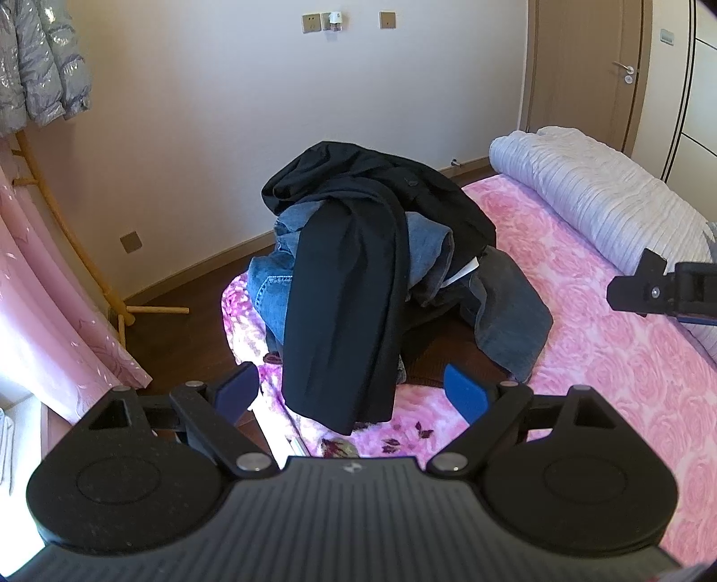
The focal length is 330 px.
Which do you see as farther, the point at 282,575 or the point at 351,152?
the point at 351,152

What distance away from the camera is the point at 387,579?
0.112 feet

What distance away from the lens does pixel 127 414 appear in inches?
2.81

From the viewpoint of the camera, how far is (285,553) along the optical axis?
1.51 inches

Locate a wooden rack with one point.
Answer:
(81, 251)

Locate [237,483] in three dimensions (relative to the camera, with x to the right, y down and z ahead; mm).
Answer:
(-24, 36, 53)

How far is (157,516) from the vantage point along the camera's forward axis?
1.56 inches

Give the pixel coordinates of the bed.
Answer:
(605, 358)

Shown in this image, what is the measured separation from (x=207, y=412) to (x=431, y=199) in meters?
0.520

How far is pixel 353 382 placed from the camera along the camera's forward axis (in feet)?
1.256

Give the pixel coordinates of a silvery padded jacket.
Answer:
[41,67]

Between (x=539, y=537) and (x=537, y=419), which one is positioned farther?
(x=537, y=419)

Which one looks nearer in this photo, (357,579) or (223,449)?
(357,579)

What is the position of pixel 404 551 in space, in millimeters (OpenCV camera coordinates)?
(6, 39, 40)

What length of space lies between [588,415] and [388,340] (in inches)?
12.49

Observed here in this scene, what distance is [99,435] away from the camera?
56 millimetres

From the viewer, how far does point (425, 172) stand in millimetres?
566

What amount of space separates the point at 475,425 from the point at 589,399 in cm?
4.0

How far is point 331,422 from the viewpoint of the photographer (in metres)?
0.391

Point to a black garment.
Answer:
(345,309)

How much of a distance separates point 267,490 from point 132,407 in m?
0.052
